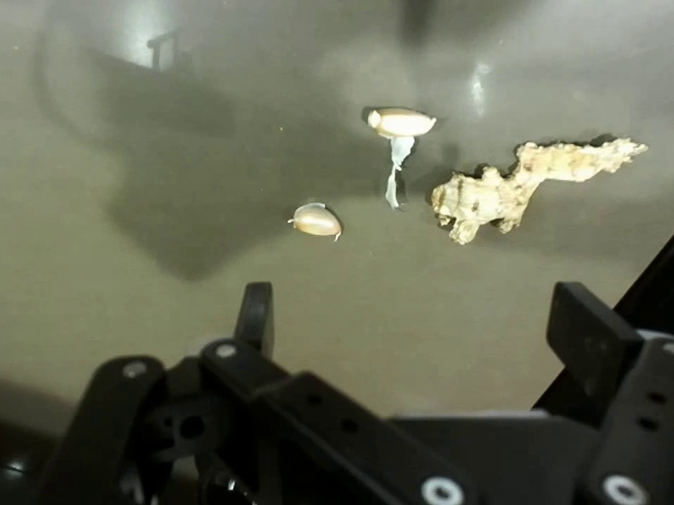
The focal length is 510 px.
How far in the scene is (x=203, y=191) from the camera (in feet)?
1.09

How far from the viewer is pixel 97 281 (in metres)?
0.39

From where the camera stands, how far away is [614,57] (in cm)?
26.2

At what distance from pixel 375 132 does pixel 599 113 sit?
11.8 cm

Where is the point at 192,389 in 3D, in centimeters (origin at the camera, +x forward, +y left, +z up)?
(11.0, 3.1, -3.0)

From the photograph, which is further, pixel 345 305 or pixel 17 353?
pixel 17 353

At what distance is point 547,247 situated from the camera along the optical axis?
322mm

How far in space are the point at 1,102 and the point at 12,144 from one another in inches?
1.11

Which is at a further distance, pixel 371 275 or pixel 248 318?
pixel 371 275

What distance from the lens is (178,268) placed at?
368mm

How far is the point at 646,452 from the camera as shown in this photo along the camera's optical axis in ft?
0.26

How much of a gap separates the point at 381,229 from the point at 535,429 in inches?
9.42

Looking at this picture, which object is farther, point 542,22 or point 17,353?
point 17,353

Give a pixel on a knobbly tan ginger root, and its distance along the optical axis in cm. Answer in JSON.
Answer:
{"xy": [486, 196], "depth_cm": 29.9}

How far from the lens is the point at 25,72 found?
11.91 inches

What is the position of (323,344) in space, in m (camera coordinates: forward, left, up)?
(0.390, 0.011, -0.070)

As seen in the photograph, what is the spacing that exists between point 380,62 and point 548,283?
0.18 m

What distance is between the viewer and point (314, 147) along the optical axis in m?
0.30
